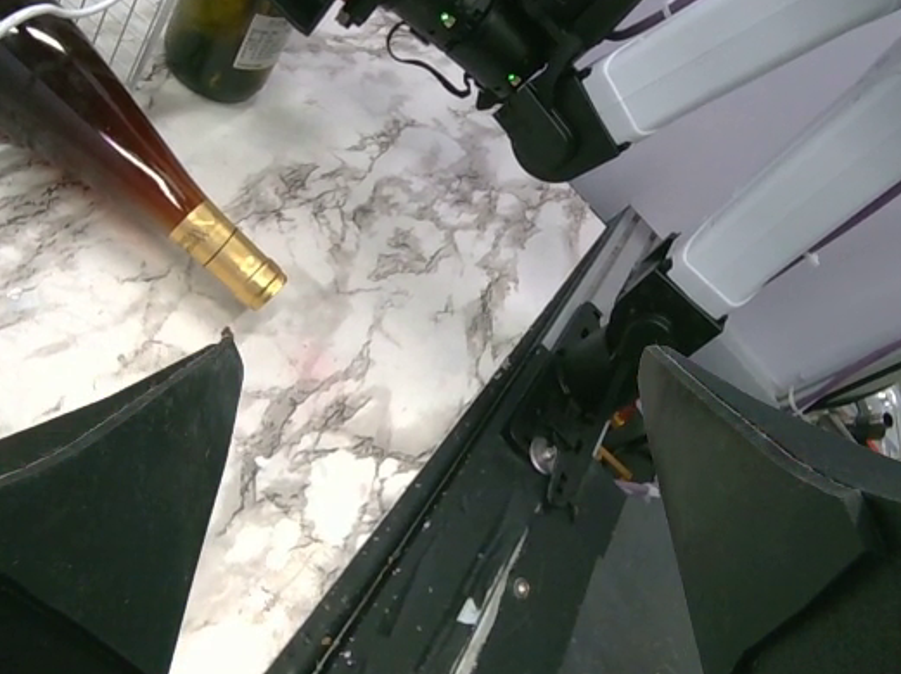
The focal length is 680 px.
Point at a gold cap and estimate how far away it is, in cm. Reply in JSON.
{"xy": [204, 234], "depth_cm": 36.4}
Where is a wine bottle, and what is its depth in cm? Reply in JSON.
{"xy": [227, 35], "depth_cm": 44.3}
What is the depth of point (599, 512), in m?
0.502
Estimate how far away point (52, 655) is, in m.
0.083
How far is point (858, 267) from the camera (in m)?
0.706
